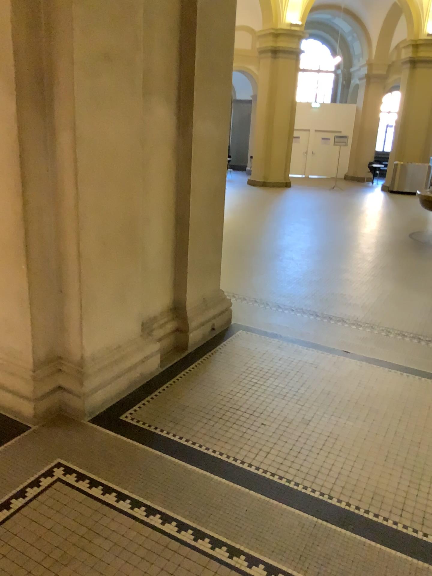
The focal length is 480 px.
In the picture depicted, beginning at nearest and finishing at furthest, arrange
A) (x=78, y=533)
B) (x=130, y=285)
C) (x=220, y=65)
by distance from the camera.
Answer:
(x=78, y=533), (x=130, y=285), (x=220, y=65)

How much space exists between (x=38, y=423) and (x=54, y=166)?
4.50 ft

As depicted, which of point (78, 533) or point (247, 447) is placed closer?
point (78, 533)

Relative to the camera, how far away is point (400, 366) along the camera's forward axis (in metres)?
3.48

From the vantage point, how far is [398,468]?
2.38 metres

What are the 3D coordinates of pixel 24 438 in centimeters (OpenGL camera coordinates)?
(-98, -81, -246)

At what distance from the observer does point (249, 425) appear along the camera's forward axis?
268 cm

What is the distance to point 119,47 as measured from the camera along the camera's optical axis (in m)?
2.47

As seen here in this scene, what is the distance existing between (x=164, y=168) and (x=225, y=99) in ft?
2.53

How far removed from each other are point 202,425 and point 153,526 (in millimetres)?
766

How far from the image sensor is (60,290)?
2629mm

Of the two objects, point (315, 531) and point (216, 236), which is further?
point (216, 236)

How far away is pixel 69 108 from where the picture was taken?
7.52ft

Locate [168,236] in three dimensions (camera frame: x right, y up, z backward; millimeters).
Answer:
(-326, 320, -3357)

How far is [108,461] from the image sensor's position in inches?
90.9

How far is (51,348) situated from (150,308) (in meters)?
0.78

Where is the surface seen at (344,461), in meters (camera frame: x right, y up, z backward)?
(0.65, -0.90, -2.40)

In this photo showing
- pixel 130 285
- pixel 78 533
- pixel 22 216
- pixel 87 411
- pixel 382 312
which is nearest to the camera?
pixel 78 533

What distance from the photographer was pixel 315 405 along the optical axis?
2916 mm

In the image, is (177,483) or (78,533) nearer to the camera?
(78,533)

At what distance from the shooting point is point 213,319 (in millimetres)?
3865

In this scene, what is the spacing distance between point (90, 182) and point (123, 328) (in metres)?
0.96

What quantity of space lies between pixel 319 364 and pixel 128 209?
175 cm
